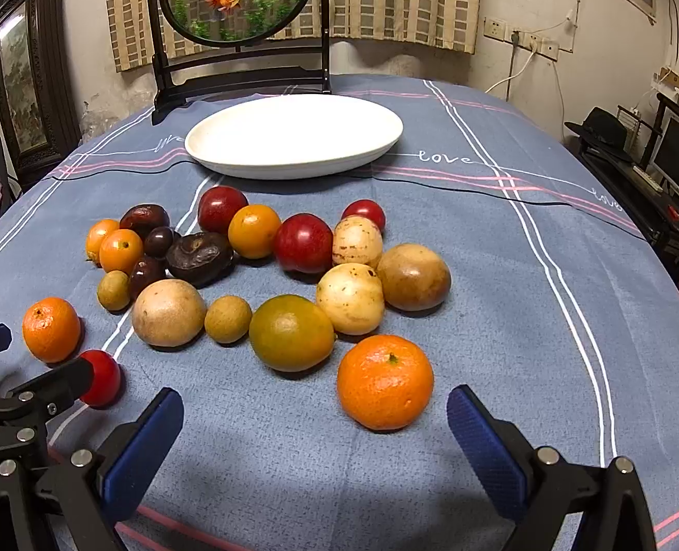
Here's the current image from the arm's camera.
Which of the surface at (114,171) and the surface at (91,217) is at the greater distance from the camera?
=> the surface at (114,171)
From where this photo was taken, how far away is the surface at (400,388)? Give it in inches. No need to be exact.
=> 5 inches
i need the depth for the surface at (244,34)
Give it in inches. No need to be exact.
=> 18 inches
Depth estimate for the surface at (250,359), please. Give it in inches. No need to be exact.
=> 6 inches
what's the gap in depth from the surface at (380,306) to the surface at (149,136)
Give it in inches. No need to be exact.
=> 11 inches
